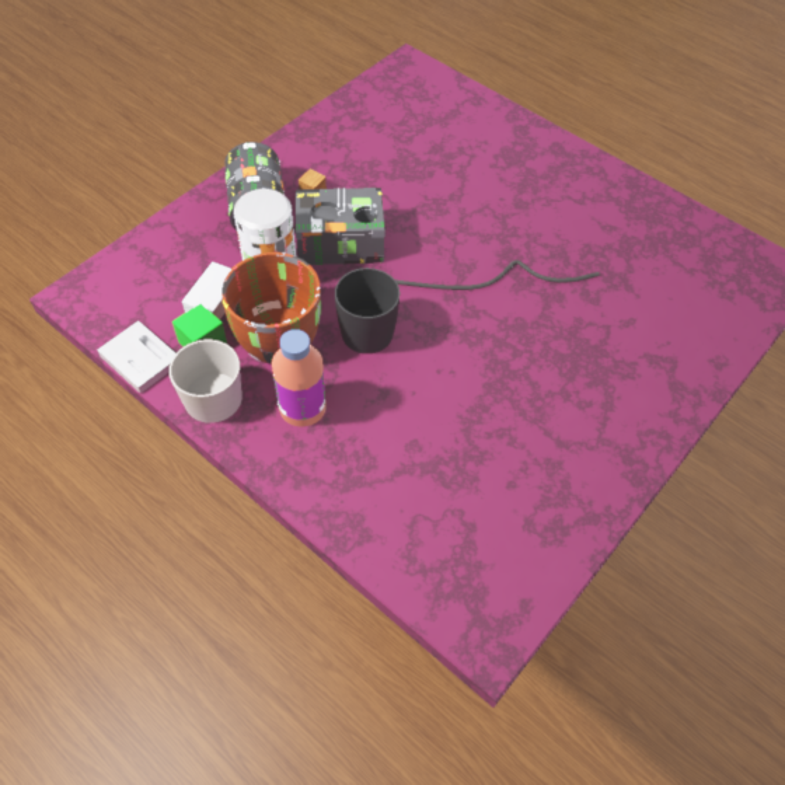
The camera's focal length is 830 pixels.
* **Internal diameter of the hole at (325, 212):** 3.8 cm
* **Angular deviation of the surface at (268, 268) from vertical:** 2°
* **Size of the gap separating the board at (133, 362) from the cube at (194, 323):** 1.6 cm
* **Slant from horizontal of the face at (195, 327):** 0°
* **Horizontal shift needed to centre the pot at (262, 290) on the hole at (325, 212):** 16.0 cm
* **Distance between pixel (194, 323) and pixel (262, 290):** 9.6 cm
